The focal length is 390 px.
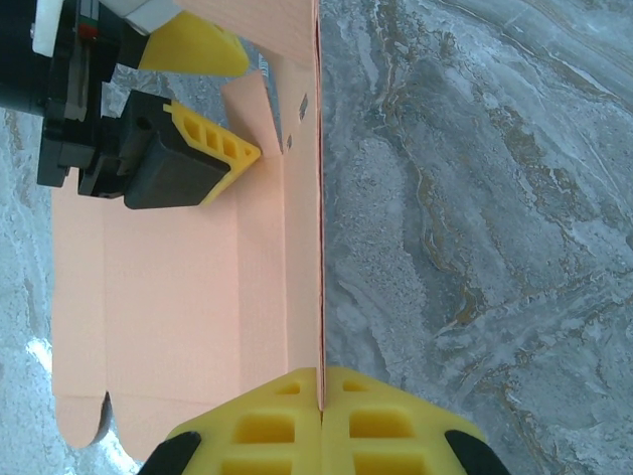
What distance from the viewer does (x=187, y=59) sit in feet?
0.743

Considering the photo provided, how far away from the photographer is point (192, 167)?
174mm

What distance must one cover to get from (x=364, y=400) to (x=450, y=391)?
22.6 cm

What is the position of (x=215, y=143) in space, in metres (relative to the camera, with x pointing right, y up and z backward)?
(-0.047, 0.044, -0.185)

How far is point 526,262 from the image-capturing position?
0.299 m

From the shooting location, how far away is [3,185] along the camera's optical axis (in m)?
0.316

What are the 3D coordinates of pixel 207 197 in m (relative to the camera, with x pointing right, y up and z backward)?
(-0.056, 0.020, -0.203)

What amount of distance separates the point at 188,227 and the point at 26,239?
15.8 cm

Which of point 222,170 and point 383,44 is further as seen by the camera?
point 383,44

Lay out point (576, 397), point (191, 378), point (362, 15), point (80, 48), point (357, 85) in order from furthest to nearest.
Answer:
point (362, 15)
point (357, 85)
point (576, 397)
point (191, 378)
point (80, 48)

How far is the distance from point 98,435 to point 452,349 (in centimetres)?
24.8

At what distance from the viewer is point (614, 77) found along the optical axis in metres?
0.351

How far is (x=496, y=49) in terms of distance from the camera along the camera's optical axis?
360 mm

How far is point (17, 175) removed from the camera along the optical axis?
318 mm

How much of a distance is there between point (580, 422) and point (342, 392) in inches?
10.74

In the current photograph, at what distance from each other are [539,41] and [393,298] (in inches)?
11.17

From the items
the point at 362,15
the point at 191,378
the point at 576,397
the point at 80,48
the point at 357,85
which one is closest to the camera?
the point at 80,48

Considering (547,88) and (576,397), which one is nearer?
(576,397)

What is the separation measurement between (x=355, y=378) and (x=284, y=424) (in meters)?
0.019

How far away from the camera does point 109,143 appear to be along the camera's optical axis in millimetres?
164

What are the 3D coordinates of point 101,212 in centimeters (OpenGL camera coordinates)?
(-14.7, 1.7, -26.8)

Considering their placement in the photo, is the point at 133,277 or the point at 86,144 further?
the point at 133,277

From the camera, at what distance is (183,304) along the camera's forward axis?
0.244 metres
